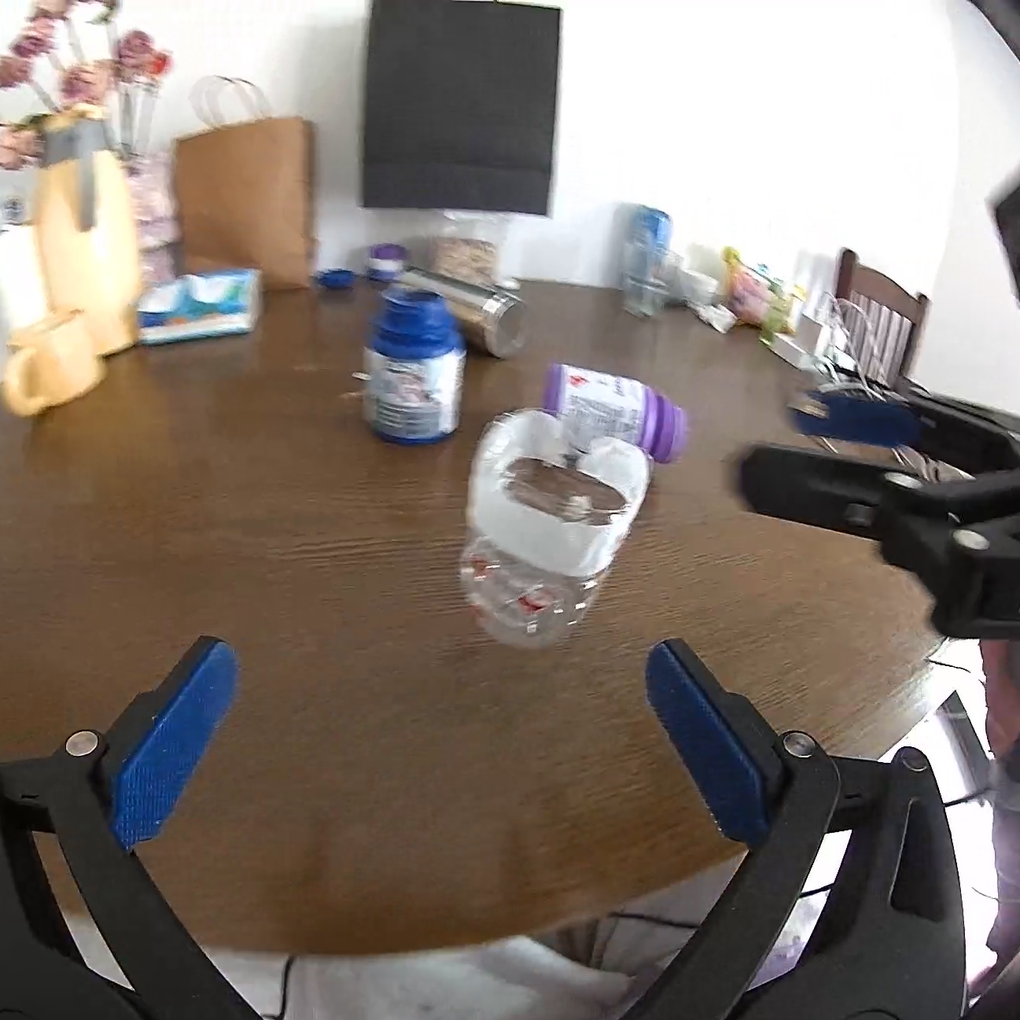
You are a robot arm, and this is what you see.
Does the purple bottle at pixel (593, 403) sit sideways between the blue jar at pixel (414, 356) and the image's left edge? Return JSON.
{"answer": "no"}
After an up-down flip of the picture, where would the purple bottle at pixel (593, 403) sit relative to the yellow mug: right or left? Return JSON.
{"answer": "right"}
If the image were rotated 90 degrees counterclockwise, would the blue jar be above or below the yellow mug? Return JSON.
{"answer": "above"}
